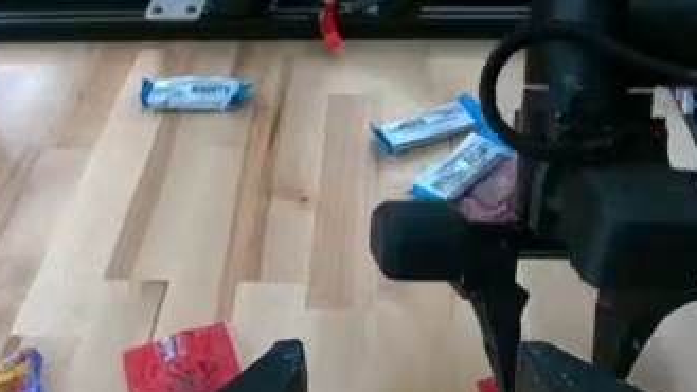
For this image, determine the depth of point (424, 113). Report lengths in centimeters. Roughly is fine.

53cm

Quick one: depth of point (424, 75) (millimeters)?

585mm

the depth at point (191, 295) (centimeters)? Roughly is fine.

42cm

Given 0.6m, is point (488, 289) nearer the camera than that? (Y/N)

Y

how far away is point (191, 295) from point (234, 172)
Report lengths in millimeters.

114mm

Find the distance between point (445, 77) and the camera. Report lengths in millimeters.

581mm

